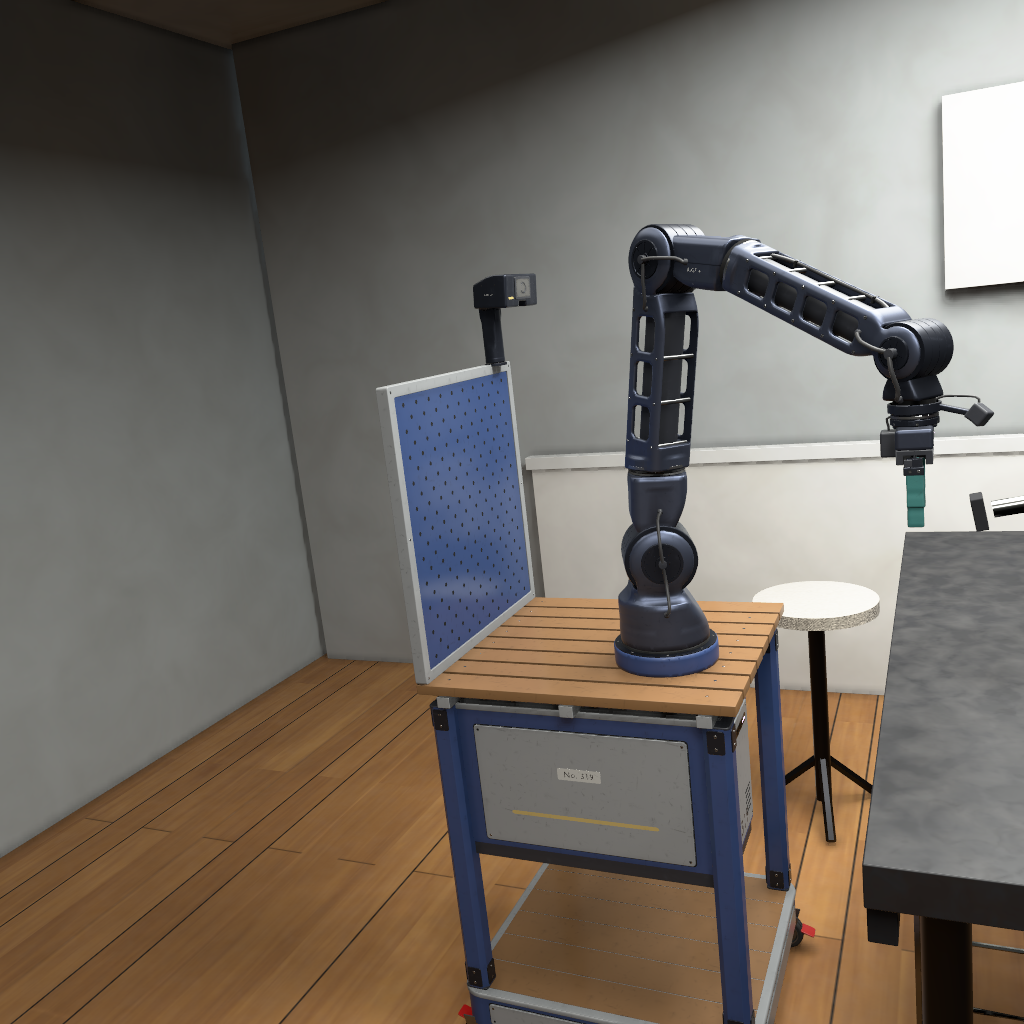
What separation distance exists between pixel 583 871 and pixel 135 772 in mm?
2009

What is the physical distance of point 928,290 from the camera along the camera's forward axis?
10.520ft

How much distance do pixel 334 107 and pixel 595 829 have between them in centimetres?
323.9

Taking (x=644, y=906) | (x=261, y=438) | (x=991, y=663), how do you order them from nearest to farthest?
1. (x=991, y=663)
2. (x=644, y=906)
3. (x=261, y=438)

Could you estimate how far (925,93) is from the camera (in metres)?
3.080

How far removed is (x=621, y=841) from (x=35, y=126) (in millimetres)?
3019

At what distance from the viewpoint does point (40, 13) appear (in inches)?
128.08

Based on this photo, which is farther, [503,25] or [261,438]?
[261,438]

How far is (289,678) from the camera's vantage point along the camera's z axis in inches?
173.30

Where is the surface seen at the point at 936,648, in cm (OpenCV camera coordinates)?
(65.5, 21.1, 146.9)

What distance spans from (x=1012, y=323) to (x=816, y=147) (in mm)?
878

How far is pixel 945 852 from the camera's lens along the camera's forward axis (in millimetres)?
954

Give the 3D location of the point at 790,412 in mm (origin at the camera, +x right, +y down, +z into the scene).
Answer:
(1018, -364, 3478)

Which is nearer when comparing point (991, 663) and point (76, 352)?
point (991, 663)

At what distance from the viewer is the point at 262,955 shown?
2430 millimetres

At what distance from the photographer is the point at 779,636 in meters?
3.636

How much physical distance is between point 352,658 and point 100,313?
6.358 ft

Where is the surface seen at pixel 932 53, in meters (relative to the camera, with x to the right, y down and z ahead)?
(1.347, -1.469, 3.047)

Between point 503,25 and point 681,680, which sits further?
point 503,25

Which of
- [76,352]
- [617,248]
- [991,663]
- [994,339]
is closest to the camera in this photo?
[991,663]

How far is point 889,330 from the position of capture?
1.285 m

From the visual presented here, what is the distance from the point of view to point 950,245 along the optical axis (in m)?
3.093

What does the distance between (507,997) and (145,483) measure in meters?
2.457
